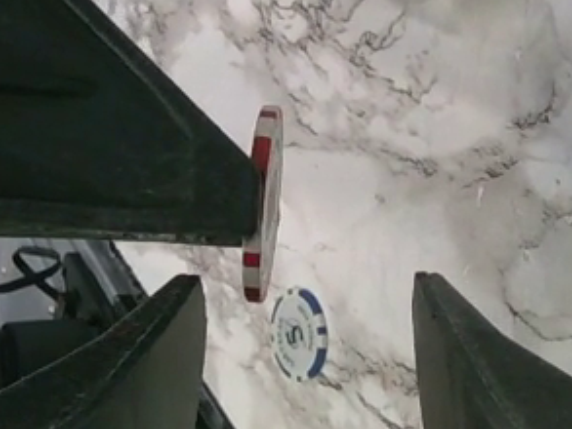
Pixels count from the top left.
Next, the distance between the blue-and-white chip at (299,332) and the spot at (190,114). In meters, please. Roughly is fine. Looks like 0.21 meters.
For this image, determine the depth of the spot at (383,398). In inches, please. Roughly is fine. I'd say 11 inches.
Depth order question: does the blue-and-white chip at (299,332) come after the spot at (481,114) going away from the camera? yes
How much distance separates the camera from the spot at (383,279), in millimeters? Maybe 288 millimeters.
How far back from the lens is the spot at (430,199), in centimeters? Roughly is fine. Around 27 centimeters.
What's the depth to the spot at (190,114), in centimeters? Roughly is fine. Around 13 centimeters.
